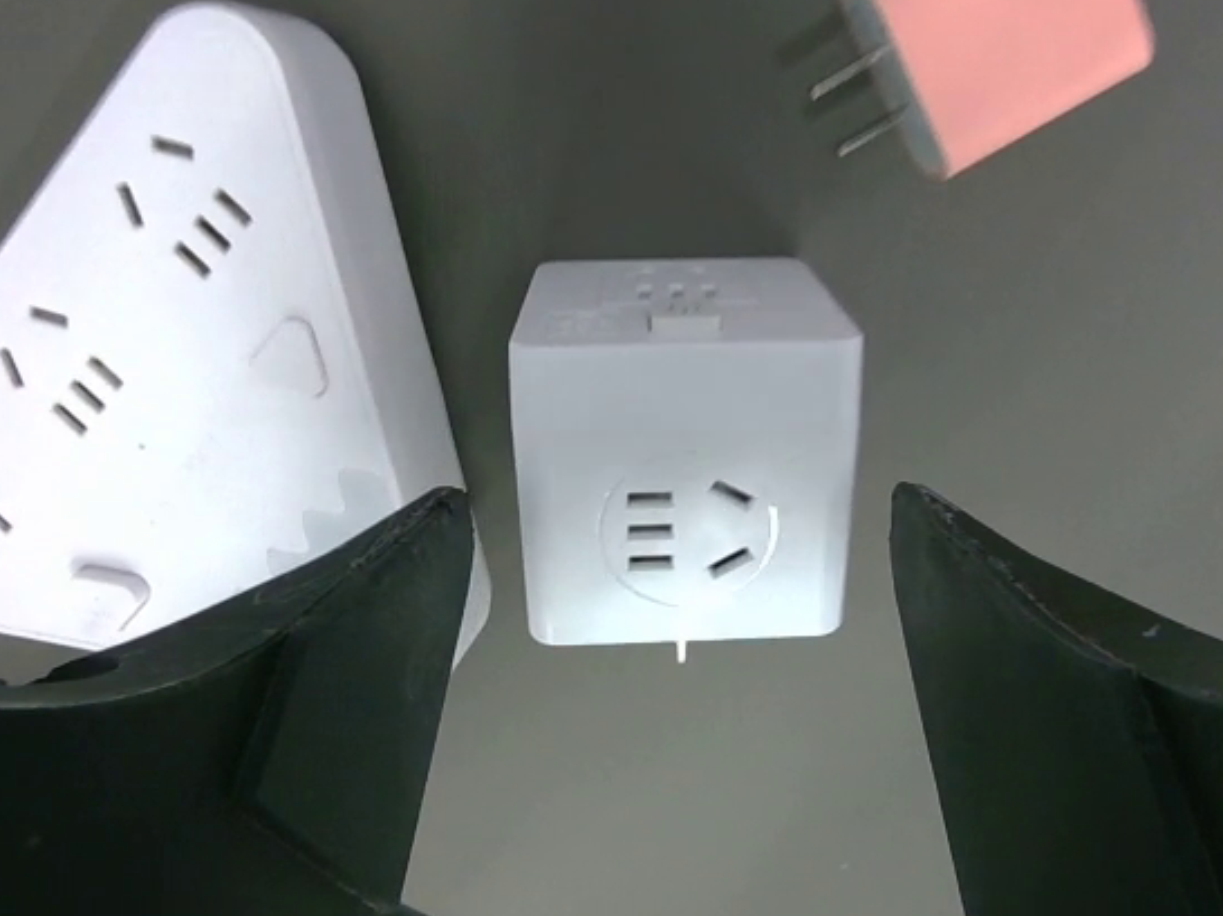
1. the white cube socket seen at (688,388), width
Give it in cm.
Around 5.7 centimetres.
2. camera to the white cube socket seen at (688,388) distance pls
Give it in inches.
Around 5.6 inches.
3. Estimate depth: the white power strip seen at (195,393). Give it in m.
Around 0.159 metres.
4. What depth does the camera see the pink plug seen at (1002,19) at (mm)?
Around 154 millimetres.
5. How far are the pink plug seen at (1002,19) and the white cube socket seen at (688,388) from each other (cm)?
Around 8.7 centimetres.
